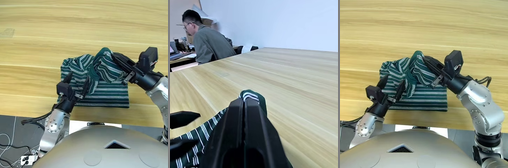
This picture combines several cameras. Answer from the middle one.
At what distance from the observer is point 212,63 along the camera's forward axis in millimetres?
815

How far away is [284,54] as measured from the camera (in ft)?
2.575

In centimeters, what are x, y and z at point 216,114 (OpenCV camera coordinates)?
(-11.5, 9.3, 30.9)

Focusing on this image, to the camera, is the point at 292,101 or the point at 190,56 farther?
the point at 190,56

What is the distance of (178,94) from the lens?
42.7cm

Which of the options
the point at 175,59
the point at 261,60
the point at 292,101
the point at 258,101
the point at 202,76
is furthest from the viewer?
the point at 175,59

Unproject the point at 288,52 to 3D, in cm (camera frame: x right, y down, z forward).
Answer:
(25.3, -23.6, 83.3)

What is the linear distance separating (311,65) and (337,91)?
0.239 metres

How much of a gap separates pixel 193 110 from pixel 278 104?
273 millimetres

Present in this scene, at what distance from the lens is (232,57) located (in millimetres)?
898

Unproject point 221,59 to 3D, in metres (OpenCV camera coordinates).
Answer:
(-0.271, -0.202, 0.881)

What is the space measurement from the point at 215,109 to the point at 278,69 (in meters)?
0.375

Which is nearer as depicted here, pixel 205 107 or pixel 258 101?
pixel 258 101

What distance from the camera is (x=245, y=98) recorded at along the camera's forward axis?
0.330 ft

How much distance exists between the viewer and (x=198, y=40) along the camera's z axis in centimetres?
99.1

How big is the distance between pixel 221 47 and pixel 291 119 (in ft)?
3.221

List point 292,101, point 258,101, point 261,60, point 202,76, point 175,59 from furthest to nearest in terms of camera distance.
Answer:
point 175,59, point 261,60, point 202,76, point 292,101, point 258,101

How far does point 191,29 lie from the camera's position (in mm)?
1081

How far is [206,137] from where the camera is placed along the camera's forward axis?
0.781ft

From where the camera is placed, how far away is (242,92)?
111 mm

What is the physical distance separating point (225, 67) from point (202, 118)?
441mm

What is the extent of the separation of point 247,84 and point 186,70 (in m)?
0.514
